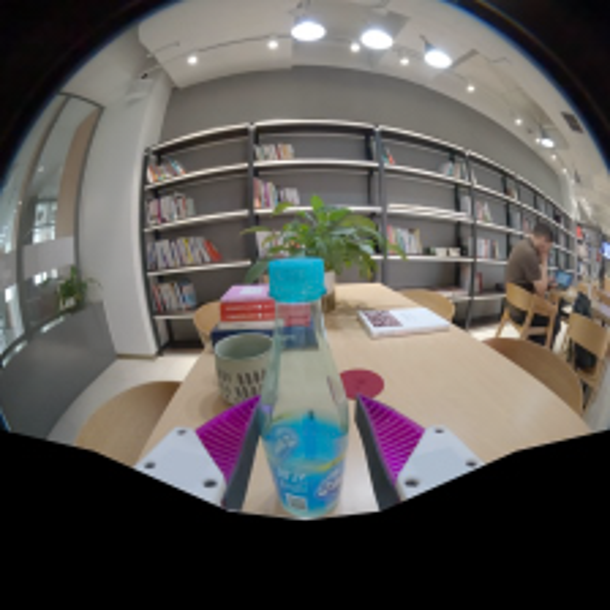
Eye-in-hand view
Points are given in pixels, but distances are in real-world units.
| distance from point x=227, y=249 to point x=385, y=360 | 2.02 m |
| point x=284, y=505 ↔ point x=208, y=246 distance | 2.10 m |
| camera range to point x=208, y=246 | 1.95 m |
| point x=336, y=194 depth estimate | 2.07 m |
